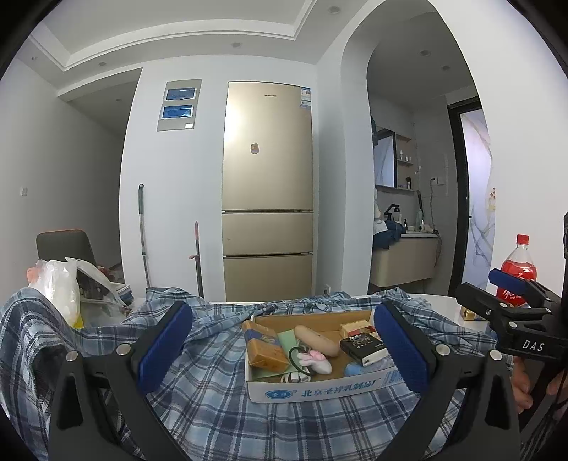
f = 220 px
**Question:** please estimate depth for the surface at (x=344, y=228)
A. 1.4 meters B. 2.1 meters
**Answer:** A

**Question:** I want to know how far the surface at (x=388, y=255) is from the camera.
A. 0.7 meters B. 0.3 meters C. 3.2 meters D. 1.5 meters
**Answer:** D

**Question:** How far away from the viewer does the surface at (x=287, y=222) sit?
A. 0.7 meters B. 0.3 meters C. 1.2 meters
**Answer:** C

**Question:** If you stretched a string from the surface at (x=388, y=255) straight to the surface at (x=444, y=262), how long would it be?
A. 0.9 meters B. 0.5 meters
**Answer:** A

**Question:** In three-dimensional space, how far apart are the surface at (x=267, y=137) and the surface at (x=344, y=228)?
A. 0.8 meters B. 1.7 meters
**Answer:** A

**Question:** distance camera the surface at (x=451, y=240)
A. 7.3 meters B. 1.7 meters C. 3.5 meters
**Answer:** B

